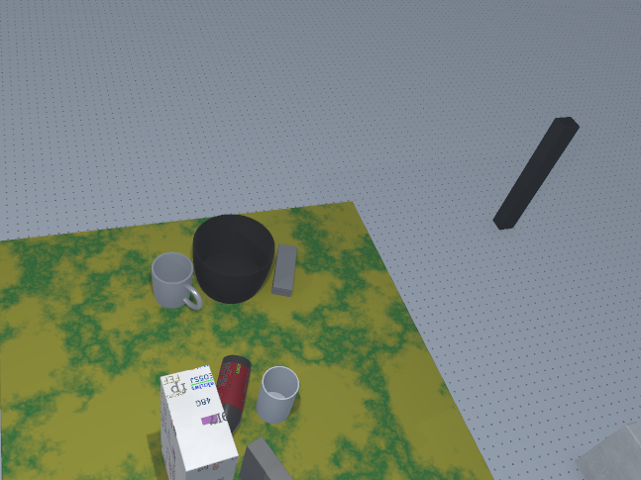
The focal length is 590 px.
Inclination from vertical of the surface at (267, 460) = 90 degrees
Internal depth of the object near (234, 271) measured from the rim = 9.8cm
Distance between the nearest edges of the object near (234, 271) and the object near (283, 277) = 1.7cm
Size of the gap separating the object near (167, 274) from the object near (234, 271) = 0.6cm
